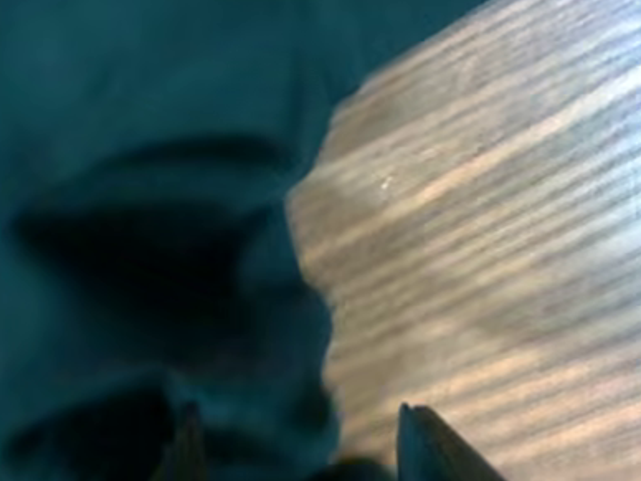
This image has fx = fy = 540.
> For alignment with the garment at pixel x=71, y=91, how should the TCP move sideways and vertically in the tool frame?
Move the gripper 5.8 cm left and 4.8 cm up.
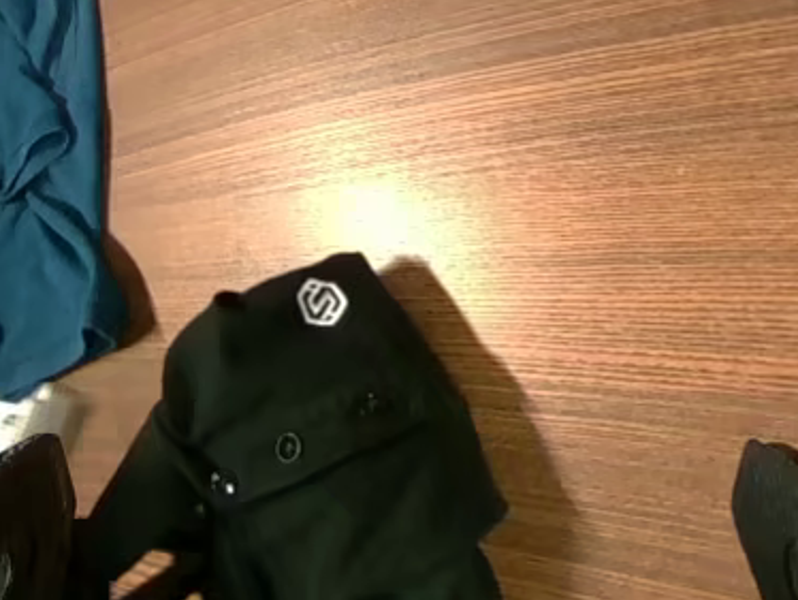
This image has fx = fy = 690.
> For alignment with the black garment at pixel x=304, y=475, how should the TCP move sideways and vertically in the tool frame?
Move the gripper 4.0 cm left and 11.0 cm down.
